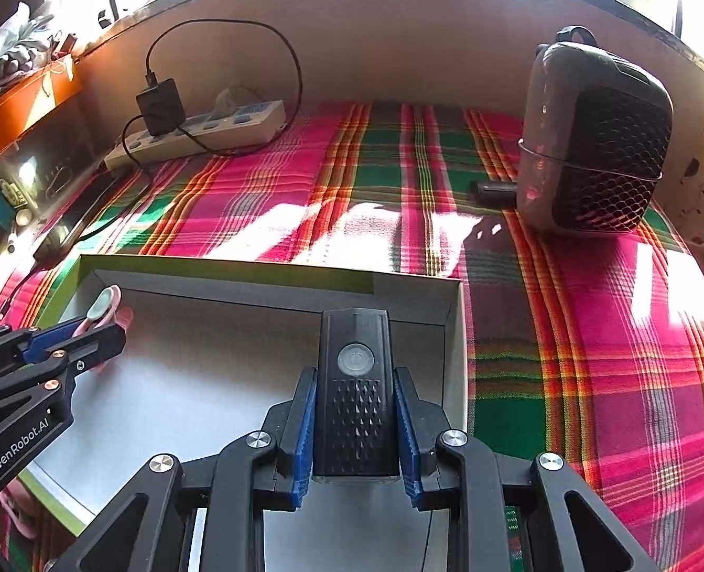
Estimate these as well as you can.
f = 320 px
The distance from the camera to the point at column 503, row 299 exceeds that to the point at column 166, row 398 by 2.6 cm.
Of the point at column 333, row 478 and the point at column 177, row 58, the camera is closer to the point at column 333, row 478.
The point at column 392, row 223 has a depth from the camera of 20.7 cm.
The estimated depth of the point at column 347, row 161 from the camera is 26.8 cm.
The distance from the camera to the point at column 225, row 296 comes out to 16.7 cm.
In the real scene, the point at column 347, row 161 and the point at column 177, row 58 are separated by 33.3 cm, point to point.
